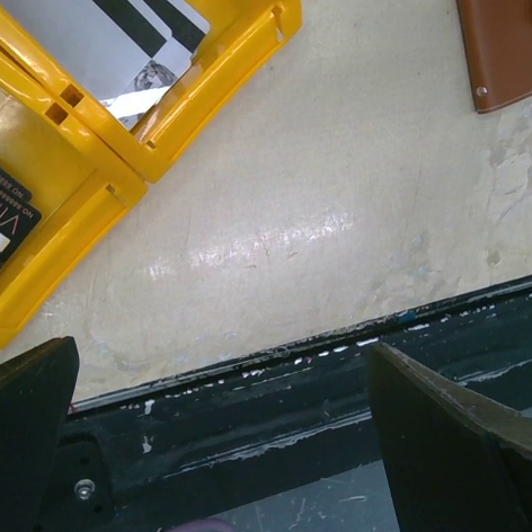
[request] Gripper's trailing side when heading for the wallet located at <517, 28>, camera view: left or right? Format: JSON
[reply] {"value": "left"}
[request] Does the left side of the frame lie nearer to the wallet located at <517, 28> than the right side does? Format: JSON
[reply] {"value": "no"}
